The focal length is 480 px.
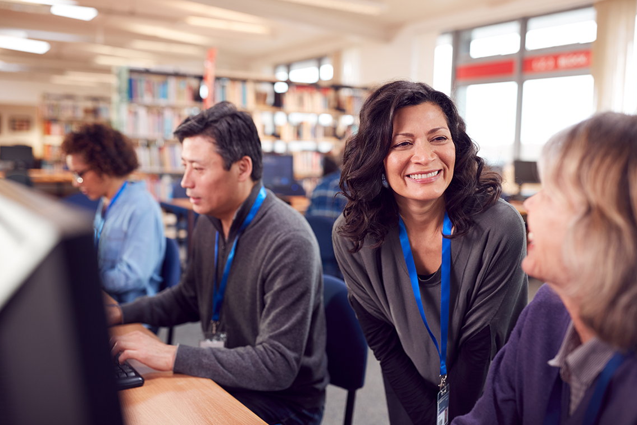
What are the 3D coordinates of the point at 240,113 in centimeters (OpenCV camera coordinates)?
(-26, -33, 161)

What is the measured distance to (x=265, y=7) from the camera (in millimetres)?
7367

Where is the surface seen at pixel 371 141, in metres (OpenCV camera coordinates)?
(0.15, -0.20, 1.35)

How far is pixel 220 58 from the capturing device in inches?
460

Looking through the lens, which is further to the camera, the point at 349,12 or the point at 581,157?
the point at 349,12

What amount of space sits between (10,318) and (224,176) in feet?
3.94

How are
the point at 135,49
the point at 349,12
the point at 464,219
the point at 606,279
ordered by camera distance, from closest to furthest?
the point at 606,279, the point at 464,219, the point at 349,12, the point at 135,49

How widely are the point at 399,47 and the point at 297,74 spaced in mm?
3653

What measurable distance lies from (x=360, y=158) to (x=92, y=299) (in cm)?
108

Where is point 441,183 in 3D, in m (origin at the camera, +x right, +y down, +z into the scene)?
(0.34, -0.08, 1.32)

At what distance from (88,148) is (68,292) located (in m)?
2.37

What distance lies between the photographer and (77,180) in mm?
2465

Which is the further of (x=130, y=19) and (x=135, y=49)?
(x=135, y=49)

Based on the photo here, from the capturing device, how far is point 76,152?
2.46 metres

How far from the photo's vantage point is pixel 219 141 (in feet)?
5.10

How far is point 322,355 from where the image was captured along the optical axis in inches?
55.8

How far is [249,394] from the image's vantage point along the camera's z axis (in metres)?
1.31

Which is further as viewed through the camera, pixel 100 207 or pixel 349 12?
pixel 349 12

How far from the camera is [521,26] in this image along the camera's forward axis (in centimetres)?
706

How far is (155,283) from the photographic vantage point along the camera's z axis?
2.23m

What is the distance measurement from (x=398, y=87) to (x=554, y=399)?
87 centimetres

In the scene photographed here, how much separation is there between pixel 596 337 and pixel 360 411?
6.62 ft

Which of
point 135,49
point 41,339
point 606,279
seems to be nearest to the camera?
point 41,339
